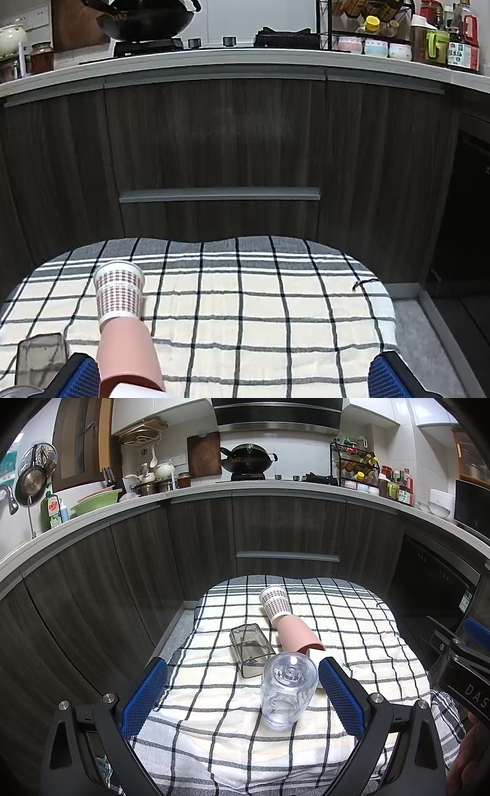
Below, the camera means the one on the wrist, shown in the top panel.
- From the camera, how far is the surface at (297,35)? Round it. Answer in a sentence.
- I'd estimate 107 cm.
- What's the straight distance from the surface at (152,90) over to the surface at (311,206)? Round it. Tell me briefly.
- roughly 56 cm
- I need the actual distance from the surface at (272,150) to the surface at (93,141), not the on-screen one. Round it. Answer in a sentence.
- They're about 51 cm apart.
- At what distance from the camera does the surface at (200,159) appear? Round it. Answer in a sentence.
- Its depth is about 100 cm.
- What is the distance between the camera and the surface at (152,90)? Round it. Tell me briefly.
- Roughly 93 cm from the viewpoint.
